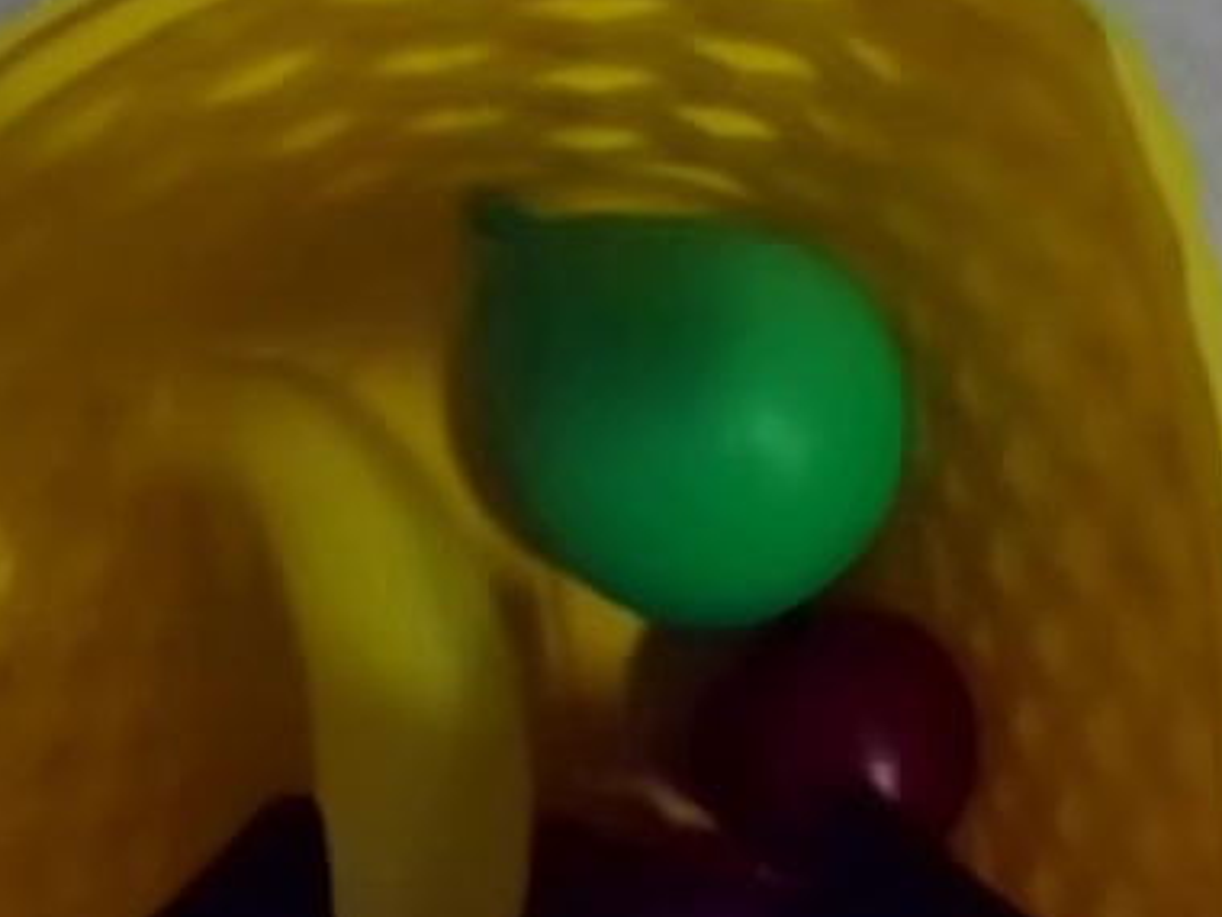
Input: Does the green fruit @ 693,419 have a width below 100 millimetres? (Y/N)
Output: Y
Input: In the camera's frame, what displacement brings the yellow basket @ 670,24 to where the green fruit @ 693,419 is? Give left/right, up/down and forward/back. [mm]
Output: 5 right / 60 down / 18 forward
